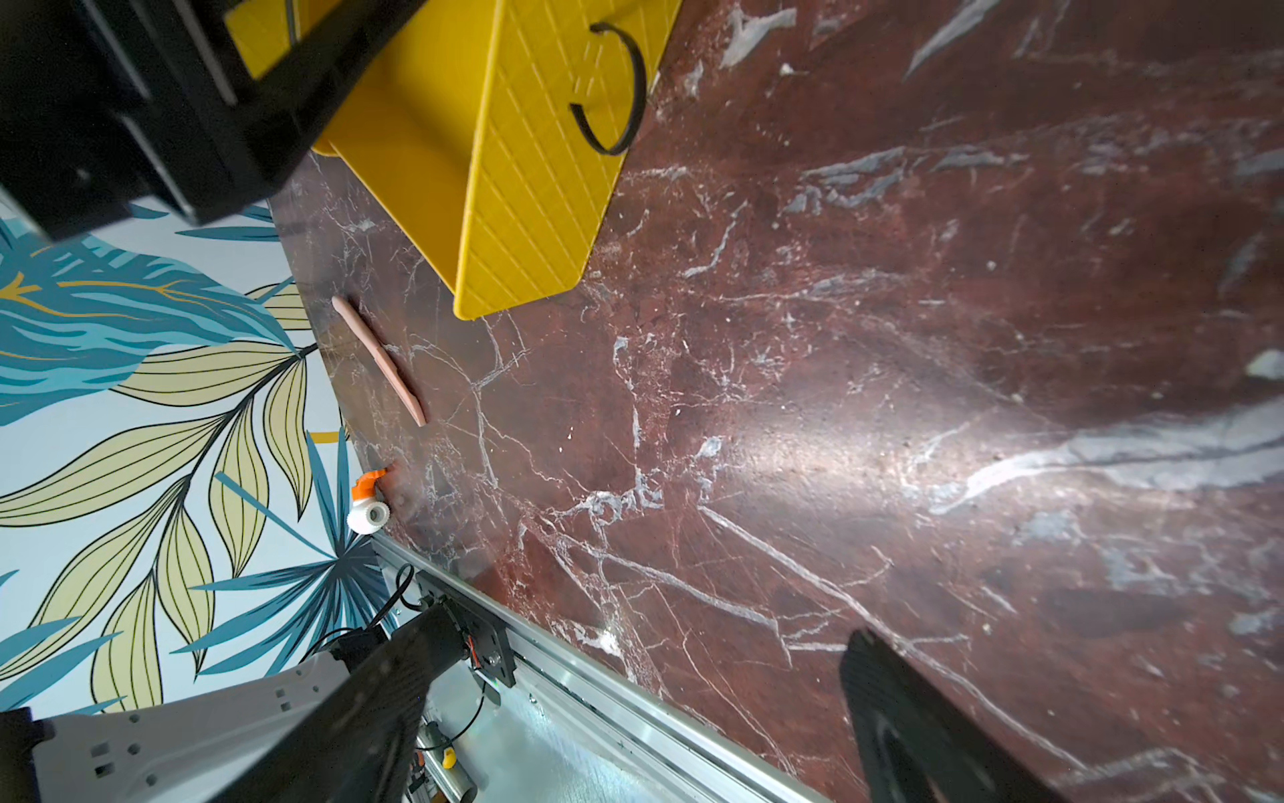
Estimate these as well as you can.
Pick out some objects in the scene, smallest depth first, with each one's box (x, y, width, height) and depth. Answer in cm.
yellow plastic basket: [227, 0, 454, 319]; 24.5 cm
white and orange bottle: [346, 470, 44, 65]; 58.0 cm

